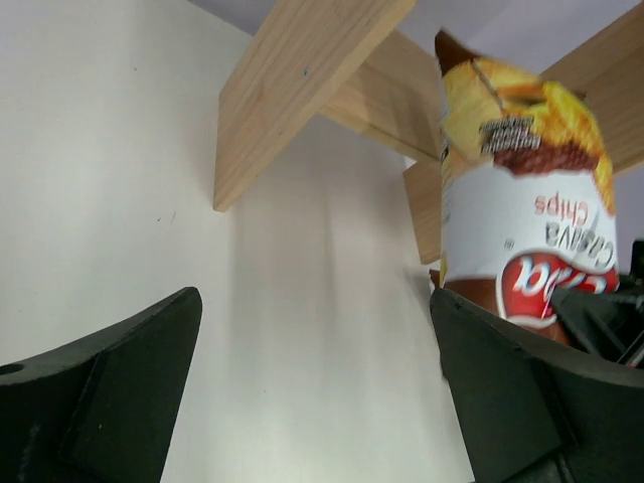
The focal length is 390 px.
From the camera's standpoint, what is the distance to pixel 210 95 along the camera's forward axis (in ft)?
1.821

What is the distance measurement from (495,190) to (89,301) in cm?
36.3

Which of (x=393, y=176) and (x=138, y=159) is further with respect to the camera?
(x=393, y=176)

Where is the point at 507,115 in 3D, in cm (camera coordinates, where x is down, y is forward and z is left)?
(-9.5, 28.5, -13.5)

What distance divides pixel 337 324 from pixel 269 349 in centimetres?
11.3

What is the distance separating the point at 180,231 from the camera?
446 mm

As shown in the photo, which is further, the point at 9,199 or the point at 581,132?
the point at 9,199

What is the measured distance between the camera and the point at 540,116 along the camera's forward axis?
0.925 feet

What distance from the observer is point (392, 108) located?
0.409 metres

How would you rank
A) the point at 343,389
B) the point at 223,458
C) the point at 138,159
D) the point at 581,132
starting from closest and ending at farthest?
1. the point at 581,132
2. the point at 223,458
3. the point at 138,159
4. the point at 343,389

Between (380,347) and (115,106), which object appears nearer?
(115,106)

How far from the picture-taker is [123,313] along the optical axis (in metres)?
0.376

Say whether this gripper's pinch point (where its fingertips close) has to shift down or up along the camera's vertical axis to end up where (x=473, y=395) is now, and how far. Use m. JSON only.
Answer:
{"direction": "down", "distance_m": 0.023}

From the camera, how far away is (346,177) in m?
0.666

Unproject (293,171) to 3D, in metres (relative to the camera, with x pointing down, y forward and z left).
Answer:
(-0.112, 0.596, 0.046)

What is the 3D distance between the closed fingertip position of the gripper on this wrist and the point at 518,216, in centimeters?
18.0

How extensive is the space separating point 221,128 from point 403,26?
396 mm

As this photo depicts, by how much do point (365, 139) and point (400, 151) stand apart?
1.173 ft

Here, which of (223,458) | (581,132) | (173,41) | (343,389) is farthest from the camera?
(173,41)

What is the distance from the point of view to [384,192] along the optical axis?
0.718 m

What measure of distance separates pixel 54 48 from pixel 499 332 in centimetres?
54.8

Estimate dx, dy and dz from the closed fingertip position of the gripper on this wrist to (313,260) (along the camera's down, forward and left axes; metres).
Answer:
(0.001, 0.400, 0.012)

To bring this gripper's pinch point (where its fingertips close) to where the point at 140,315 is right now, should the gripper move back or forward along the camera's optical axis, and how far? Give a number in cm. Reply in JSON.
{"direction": "back", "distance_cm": 4.0}

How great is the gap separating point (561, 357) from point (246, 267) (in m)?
0.424

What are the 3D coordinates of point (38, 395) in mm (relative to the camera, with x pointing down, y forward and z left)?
(24, 62, 46)

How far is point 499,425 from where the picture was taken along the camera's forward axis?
9.4 cm

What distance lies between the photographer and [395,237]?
2.240 ft
